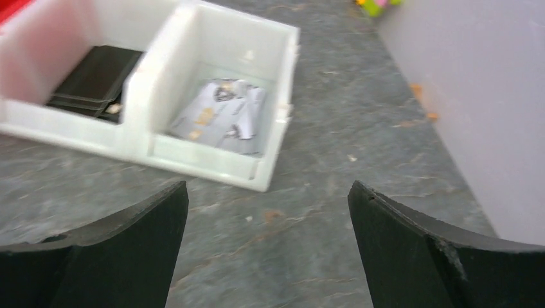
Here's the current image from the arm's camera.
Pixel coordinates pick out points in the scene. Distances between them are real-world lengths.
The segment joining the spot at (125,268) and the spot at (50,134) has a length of 0.208 m.
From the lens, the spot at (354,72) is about 0.419 m away.
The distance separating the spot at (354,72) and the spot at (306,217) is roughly 0.254 m.
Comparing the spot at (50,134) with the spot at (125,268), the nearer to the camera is the spot at (125,268).
